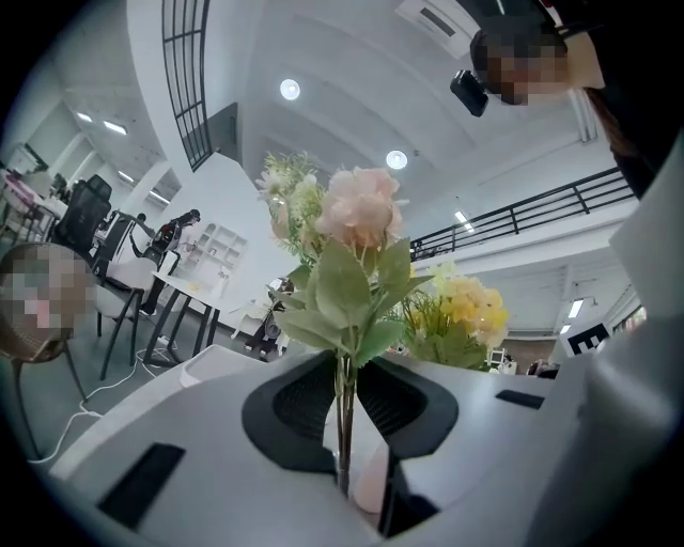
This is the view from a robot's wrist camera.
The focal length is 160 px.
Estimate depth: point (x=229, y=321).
About 2.73 meters.
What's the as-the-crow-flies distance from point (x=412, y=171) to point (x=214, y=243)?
About 5.64 meters.
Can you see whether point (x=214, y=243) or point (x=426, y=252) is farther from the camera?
Point (x=426, y=252).
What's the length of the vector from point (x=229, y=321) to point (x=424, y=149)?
About 6.38 meters.
